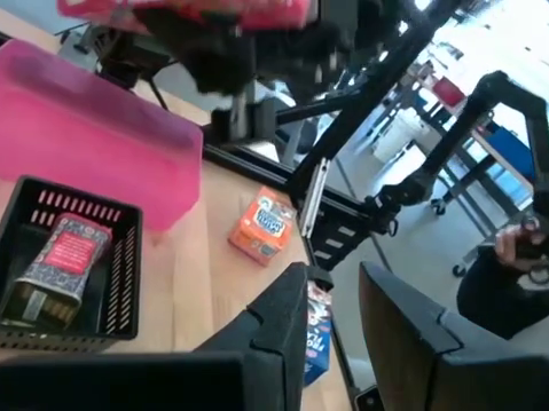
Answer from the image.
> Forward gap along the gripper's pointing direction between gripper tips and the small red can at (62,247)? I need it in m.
0.166
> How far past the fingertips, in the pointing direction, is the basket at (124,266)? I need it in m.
0.216
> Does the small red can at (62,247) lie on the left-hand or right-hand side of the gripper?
left
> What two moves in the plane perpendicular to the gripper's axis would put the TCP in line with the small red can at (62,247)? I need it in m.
0.196 to the left and 0.072 down
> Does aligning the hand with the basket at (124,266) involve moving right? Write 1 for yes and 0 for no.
0
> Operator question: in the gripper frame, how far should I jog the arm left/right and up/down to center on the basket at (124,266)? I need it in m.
0.175 to the left and 0.115 down
